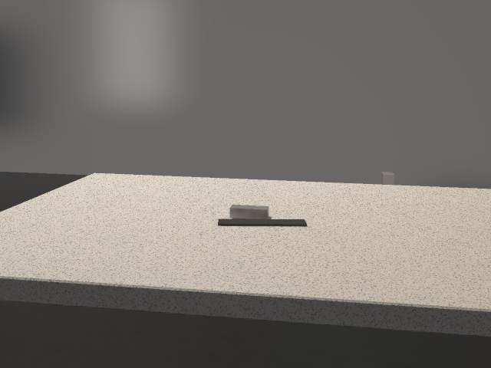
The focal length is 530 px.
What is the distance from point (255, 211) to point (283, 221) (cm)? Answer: 5 cm.
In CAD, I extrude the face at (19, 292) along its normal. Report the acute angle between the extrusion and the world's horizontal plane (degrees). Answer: 0°.
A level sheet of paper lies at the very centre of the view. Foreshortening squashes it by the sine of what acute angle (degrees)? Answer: 11°.
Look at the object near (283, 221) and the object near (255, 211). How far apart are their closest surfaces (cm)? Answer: 1 cm.
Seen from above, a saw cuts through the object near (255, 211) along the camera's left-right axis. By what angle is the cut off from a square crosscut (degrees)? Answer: 82°.
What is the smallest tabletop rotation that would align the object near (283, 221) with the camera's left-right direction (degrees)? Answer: 2°.
